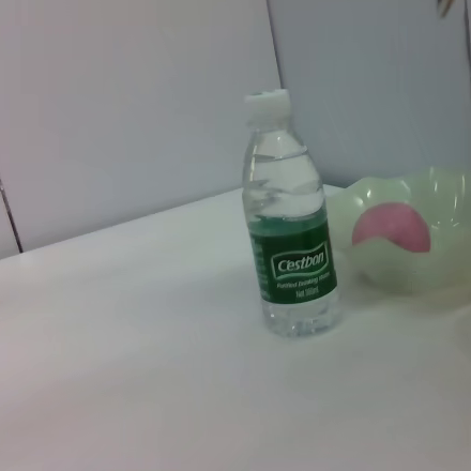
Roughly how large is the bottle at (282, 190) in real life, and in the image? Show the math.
Actual size ≈ 17.6 cm
Edges: (266, 93), (306, 334)
Apparent size = √((306 - 266)² + (334 - 93)²) = 244 px
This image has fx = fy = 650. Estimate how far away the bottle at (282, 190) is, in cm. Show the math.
Depth = focal length · actual size / apparent size = 650 · 17.6 / 244 = 46.9 cm
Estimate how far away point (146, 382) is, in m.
0.456
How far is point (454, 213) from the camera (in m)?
0.646
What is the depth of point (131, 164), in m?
0.872
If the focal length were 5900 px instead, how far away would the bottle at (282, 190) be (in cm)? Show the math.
Depth = focal length · actual size / apparent size = 5900 · 17.6 / 244 = 425.6 cm
